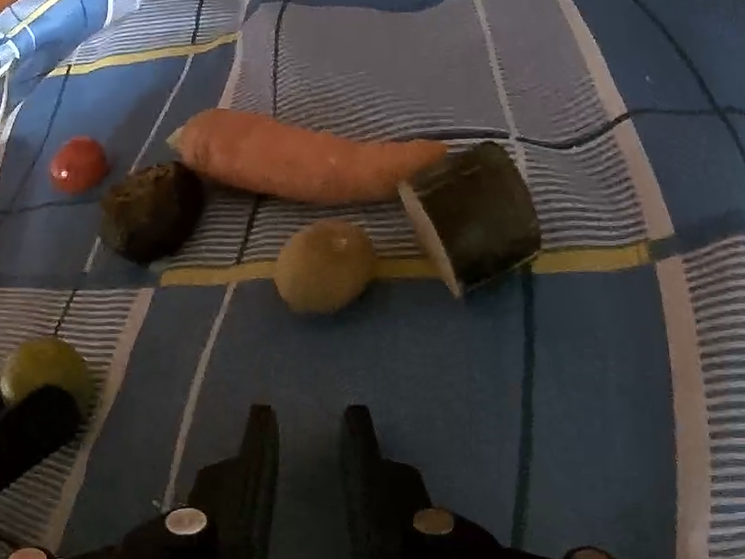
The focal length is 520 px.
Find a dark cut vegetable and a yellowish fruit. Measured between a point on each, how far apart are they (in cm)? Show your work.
Dark cut vegetable: at (470, 209), depth ≈ 11.7 cm
Yellowish fruit: at (325, 266), depth ≈ 13.8 cm
Difference across the image ≈ 3.6 cm
Depth difference = 13.8 - 11.7 = 2.1 cm
Straight-line distance = √(difference across the image² + depth difference²) = √(3.6² + 2.1²) = 4.2 cm
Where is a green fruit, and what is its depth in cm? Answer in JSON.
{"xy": [44, 362], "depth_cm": 15.1}
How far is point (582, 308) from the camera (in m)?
0.120
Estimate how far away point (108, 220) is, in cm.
18.5
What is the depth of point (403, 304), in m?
0.143
